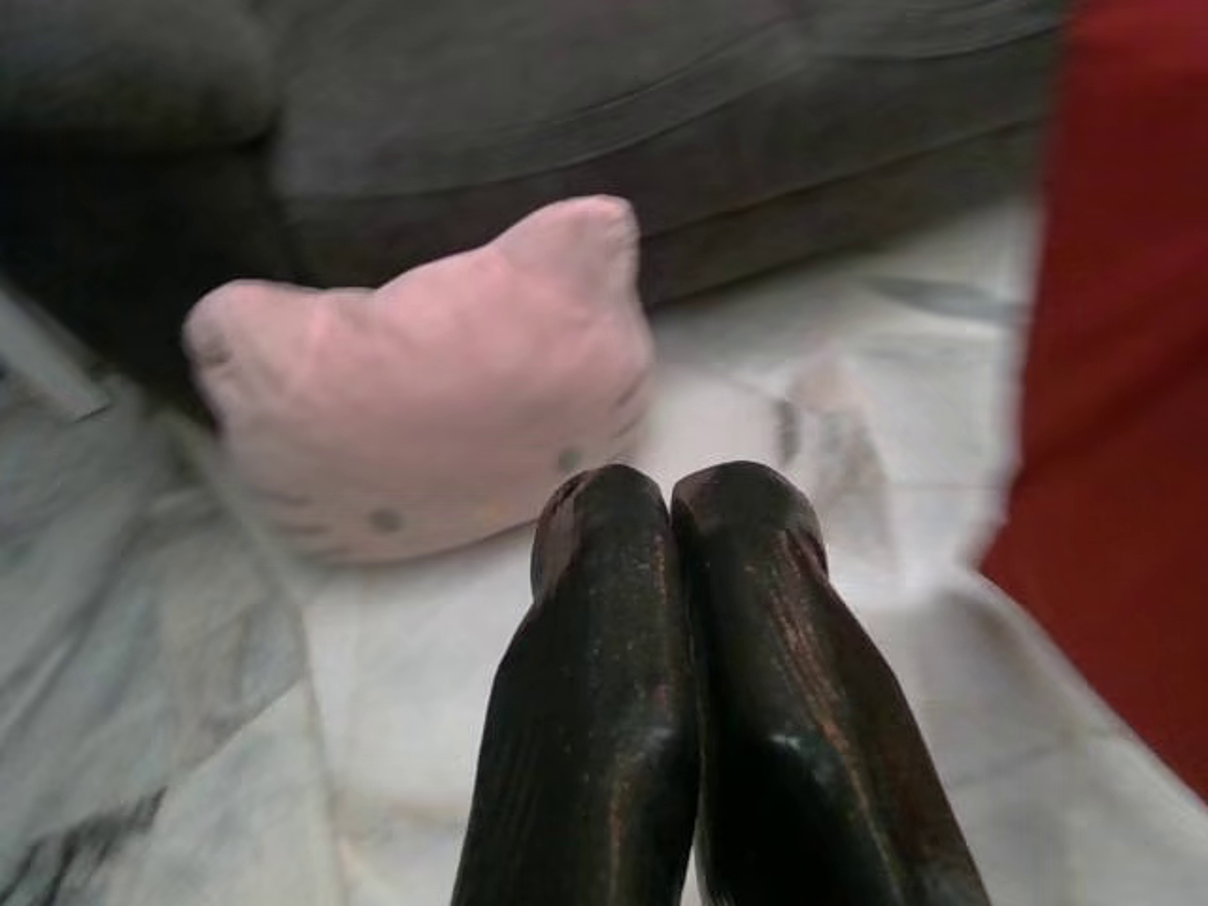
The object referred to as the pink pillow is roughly 16.4 in long.
